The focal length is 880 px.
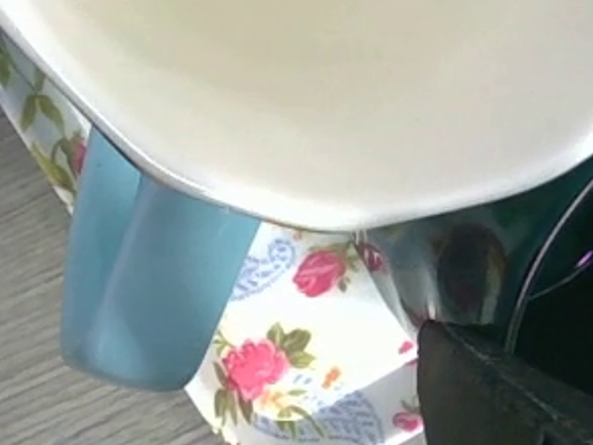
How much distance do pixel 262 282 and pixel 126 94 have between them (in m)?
0.14

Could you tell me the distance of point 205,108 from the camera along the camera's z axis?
0.10 m

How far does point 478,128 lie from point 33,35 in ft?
0.16

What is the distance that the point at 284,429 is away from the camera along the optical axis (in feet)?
0.78

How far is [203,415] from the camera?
213 millimetres

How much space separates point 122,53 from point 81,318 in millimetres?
40

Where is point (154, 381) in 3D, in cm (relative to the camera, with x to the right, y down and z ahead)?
(-1.8, 2.0, 11.0)

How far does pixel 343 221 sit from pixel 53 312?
0.14m

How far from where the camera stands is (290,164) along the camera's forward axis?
0.09 metres

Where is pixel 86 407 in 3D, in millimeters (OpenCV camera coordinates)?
(-56, 49, 225)

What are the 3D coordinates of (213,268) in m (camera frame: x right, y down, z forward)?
(-0.010, 0.005, 0.102)

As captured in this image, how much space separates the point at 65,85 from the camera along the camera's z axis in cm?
8.0

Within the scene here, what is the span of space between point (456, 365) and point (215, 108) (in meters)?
0.06

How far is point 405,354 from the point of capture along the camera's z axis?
0.796 ft

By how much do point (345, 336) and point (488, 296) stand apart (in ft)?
0.31

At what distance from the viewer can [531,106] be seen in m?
0.10

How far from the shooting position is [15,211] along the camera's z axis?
0.654 feet

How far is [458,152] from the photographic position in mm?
97
